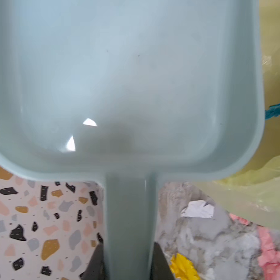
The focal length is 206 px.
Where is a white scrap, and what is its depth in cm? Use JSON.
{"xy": [197, 210], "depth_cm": 44.9}
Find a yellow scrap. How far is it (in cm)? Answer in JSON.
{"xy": [184, 269], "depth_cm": 42.6}
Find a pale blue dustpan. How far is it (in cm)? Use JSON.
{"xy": [114, 68], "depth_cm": 10.7}
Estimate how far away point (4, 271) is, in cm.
47.5
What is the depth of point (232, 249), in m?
0.380
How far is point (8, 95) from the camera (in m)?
0.094
